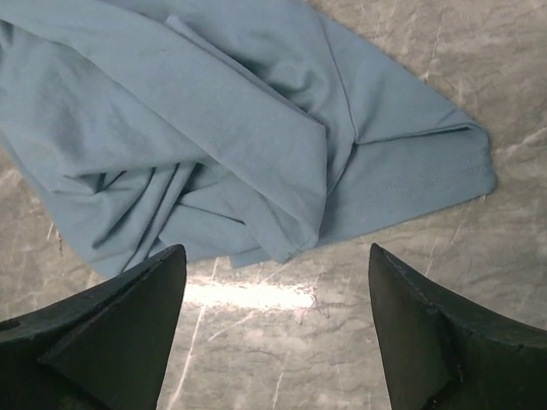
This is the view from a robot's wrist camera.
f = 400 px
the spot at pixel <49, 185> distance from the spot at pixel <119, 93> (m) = 0.093
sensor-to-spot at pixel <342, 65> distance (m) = 0.272
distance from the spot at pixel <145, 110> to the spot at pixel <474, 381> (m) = 0.290
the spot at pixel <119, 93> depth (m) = 0.310
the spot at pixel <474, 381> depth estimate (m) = 0.062
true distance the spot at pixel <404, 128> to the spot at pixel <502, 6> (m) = 0.094
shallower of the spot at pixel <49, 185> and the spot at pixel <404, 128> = spot at pixel <404, 128>
